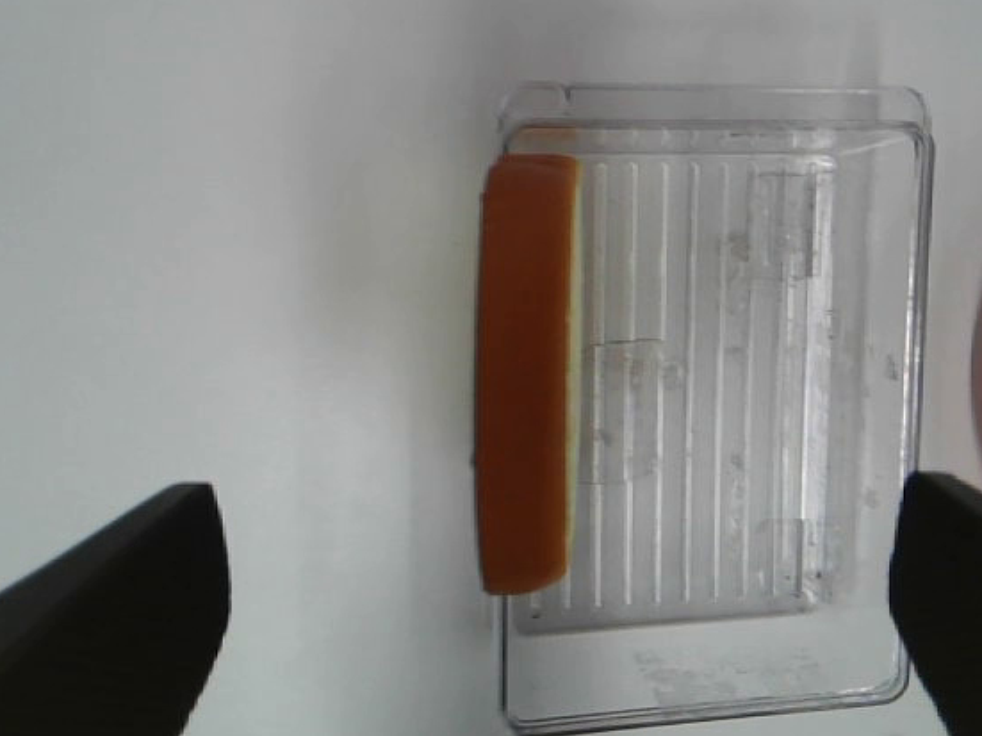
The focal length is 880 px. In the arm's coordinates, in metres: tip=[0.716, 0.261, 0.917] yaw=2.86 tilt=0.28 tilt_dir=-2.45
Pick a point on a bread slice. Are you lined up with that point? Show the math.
Bread slice: at (528, 384)
Where the gripper would land: (510, 433)
Offset right in the picture ≈ 0.003 m
Offset up in the picture ≈ 0.010 m
Picture right, in the arm's axes = (cos(yaw), sin(yaw)) = (cos(2.86), sin(2.86)) = (-0.961, 0.278)
Picture up, in the arm's axes = (-sin(yaw), cos(yaw)) = (-0.278, -0.961)
Move = offset right × picture right + offset up × picture up = 0.003 × (-0.961, 0.278) + 0.010 × (-0.278, -0.961) = (-0.006, -0.009) m
Goal = tip + move = (0.716, 0.261) + (-0.006, -0.009) = (0.710, 0.252) m
Distance to move = √((-0.006)² + (-0.009)²) = 0.011 m
Lined up (within 0.02 m)? 0.011 < 0.02, so yes
